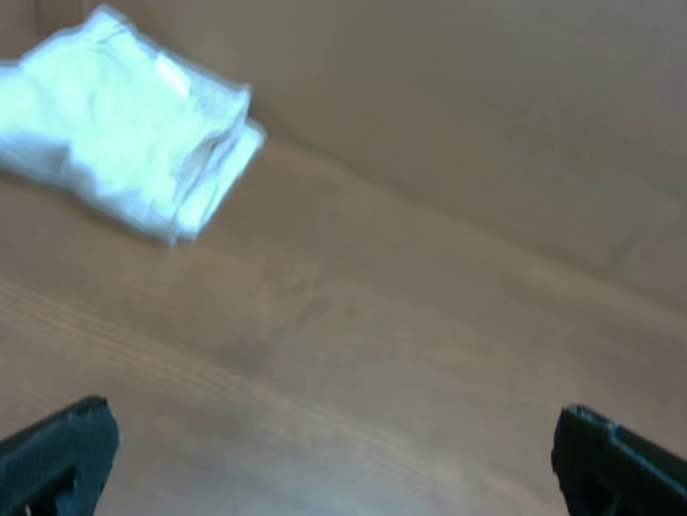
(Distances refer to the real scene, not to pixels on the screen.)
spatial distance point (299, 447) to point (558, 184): 47.7 centimetres
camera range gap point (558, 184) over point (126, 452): 31.4 centimetres
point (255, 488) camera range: 30.6 centimetres
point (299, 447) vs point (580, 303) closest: point (299, 447)
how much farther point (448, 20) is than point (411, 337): 7.0 centimetres
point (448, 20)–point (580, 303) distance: 39.0 centimetres
